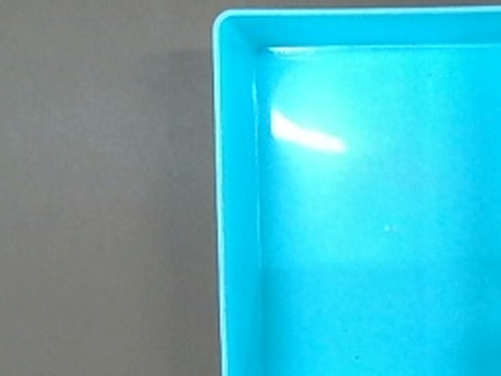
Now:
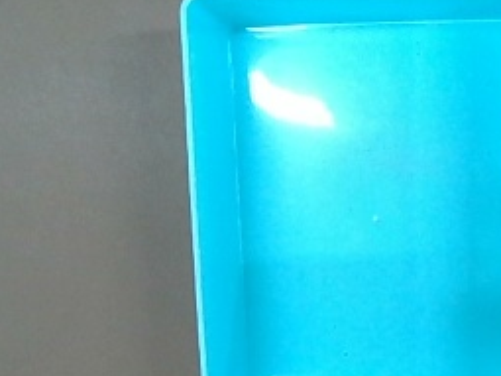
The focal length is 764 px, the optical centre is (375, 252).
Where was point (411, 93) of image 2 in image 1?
[423, 112]
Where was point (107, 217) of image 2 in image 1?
[134, 224]
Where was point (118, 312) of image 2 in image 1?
[142, 314]
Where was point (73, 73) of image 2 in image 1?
[107, 88]
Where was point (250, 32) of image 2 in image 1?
[272, 53]
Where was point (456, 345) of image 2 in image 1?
[462, 351]
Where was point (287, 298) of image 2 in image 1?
[303, 303]
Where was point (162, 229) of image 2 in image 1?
[185, 236]
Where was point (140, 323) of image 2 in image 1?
[162, 325]
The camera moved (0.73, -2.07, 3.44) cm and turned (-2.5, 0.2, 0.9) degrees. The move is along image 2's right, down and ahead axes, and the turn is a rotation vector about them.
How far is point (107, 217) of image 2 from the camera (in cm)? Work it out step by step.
Match in image 1: (134, 224)
Lens distortion: small
Without the rotation = (134, 224) rotated by (2.5, -0.2, -0.9) degrees = (130, 194)
Disparity in x = 130 - 107 = 23 px
Pixels from centre = 130 - 375 = -245 px
Depth = (focal length * move right - pixels from centre * move ahead) / disparity = (764 * 0.73 - (-245) * 3.44) / 23 = (557.72 - (-842.8)) / 23 = 1400.52 / 23 = 60.9 cm
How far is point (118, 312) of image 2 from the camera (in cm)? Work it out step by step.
Match in image 1: (142, 314)
Lens distortion: small
Without the rotation = (142, 314) rotated by (2.5, -0.2, -0.9) degrees = (140, 284)
Disparity in y = 284 - 312 = -28 px
Pixels from centre = 284 - 252 = 32 px
Depth = (focal length * move down - pixels from centre * move ahead) / disparity = (764 * (-2.07) - 32 * 3.44) / (-28) = (-1581.48 - 110.08) / (-28) = -1691.56 / (-28) = 60.4 cm
